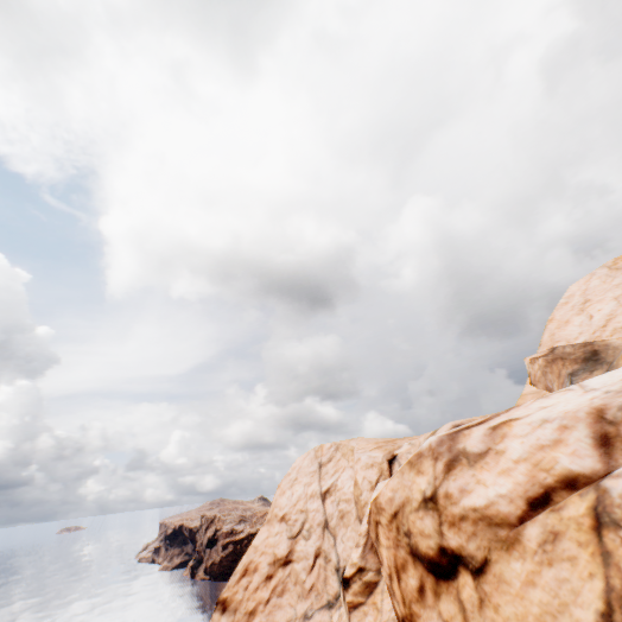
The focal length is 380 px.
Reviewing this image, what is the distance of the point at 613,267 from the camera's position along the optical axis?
3343 cm

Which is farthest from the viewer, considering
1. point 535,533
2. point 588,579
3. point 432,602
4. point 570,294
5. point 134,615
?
point 134,615

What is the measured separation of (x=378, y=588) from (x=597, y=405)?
14.4 metres

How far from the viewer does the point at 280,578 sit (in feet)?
135

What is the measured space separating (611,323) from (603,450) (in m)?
25.6

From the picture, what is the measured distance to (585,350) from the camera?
91.0 feet

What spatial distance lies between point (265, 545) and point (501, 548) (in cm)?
4352

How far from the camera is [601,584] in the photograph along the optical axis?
7760mm

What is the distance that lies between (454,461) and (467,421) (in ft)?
70.4

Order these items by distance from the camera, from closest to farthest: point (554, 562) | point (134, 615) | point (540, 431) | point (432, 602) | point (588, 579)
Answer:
1. point (588, 579)
2. point (554, 562)
3. point (540, 431)
4. point (432, 602)
5. point (134, 615)

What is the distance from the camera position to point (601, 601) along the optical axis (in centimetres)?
764

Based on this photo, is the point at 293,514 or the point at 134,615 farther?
the point at 134,615

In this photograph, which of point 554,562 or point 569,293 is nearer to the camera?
point 554,562

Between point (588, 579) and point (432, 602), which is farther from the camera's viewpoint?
point (432, 602)

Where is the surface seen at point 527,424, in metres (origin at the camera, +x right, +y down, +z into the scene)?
(6.64, 3.53, 11.23)

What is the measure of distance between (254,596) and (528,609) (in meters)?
43.5

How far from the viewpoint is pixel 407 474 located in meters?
13.6

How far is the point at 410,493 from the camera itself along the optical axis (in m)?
13.2

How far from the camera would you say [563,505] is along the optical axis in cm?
895

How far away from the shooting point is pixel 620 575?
24.6 feet

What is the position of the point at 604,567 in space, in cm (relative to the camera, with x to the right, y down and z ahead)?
(648, 570, 781)

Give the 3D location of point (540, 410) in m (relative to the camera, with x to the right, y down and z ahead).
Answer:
(7.23, 3.18, 11.54)

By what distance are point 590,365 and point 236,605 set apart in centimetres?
4494
